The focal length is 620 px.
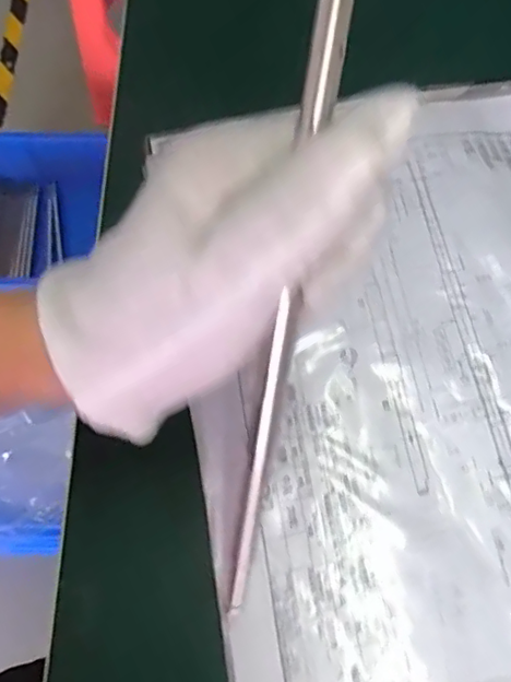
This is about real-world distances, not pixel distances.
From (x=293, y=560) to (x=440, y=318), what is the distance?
12.6 cm

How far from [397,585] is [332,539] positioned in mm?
30

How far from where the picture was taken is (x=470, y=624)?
0.739 feet

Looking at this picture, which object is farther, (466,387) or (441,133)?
(441,133)

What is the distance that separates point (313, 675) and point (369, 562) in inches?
1.77

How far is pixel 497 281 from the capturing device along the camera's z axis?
0.940 feet

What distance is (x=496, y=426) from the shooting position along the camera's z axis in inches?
10.18

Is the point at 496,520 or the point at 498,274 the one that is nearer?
the point at 496,520

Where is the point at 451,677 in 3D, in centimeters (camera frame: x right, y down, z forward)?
(7.1, 12.2, 21.9)

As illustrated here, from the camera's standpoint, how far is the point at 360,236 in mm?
153

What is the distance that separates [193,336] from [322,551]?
0.13 meters

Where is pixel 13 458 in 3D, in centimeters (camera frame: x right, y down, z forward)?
(-26.5, 13.0, 70.2)

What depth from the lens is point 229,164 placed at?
0.15 m

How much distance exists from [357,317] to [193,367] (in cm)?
13.4

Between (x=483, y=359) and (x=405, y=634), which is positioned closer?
(x=405, y=634)

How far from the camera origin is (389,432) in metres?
0.26

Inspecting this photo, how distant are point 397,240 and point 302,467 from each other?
11.8cm

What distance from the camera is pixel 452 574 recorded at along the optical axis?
23.4cm

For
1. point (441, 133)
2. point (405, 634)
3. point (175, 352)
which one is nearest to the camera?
point (175, 352)

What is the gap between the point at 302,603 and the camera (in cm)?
23.2

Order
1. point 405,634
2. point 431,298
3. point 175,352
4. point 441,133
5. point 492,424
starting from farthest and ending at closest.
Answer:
point 441,133, point 431,298, point 492,424, point 405,634, point 175,352

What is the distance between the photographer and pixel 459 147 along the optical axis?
318 millimetres

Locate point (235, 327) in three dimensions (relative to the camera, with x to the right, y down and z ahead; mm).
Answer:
(-5, -3, 157)
